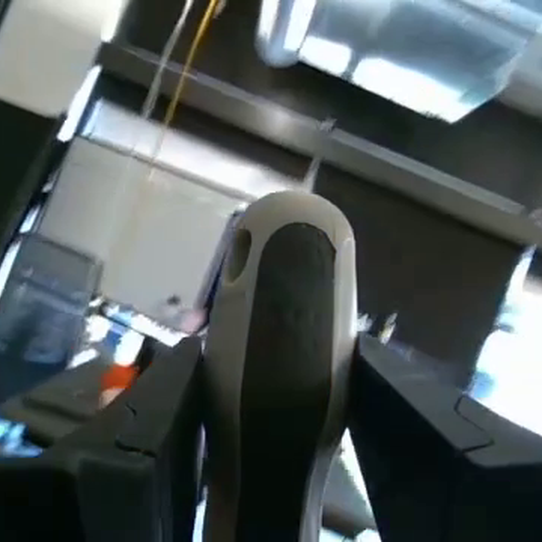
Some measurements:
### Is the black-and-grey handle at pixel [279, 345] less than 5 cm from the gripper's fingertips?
yes

